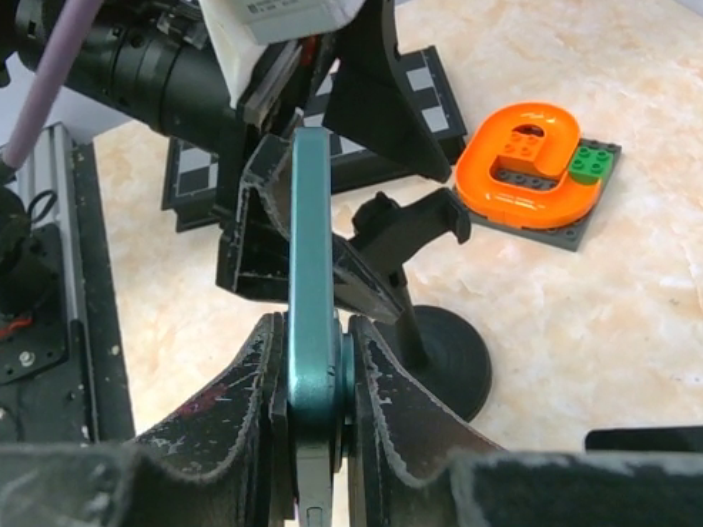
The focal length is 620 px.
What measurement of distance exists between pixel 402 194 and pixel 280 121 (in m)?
0.36

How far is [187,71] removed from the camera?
249 mm

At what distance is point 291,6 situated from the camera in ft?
0.62

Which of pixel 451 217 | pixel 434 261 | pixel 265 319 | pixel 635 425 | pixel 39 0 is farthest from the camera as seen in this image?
pixel 434 261

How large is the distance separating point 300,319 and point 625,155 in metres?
0.56

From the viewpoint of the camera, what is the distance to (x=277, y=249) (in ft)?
0.89

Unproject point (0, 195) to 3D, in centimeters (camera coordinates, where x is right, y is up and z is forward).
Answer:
(-31.8, 6.1, 54.7)

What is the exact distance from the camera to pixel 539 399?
0.46m

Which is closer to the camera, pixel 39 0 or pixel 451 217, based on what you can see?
pixel 39 0

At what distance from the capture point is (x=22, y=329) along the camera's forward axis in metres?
0.60

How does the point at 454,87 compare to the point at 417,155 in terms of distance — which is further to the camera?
the point at 454,87

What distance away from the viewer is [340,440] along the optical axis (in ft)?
0.36

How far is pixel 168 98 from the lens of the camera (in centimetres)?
25.4

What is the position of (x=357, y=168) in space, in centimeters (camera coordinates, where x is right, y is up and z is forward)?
(0.5, 9.5, 61.5)

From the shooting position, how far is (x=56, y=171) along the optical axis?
769 millimetres

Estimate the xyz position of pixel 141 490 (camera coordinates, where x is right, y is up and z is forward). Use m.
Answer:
(-0.013, -0.014, 0.038)

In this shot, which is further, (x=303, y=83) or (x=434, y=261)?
(x=434, y=261)

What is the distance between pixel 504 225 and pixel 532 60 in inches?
9.99

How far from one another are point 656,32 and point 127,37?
2.078ft

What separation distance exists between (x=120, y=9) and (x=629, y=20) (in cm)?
63.9

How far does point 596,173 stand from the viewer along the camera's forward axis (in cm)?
54.1

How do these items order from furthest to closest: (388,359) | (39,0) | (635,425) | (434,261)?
(434,261) → (635,425) → (39,0) → (388,359)

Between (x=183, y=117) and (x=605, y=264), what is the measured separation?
0.39 metres
